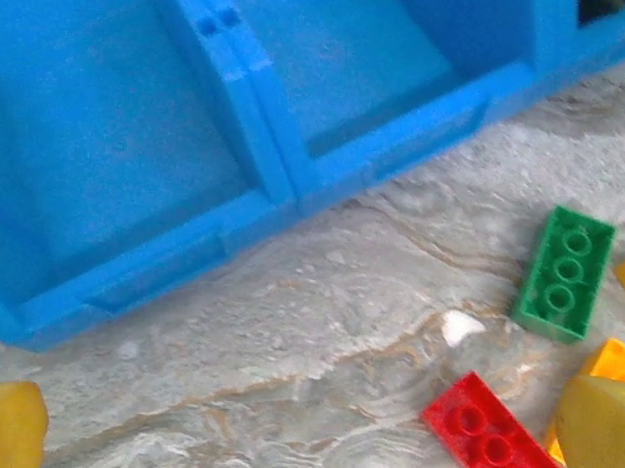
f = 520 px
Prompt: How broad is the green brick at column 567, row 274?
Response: 3.4 cm.

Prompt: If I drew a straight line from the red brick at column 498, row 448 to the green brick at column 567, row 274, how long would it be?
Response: 9.5 cm.

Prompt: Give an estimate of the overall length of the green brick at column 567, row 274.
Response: 6.7 cm.

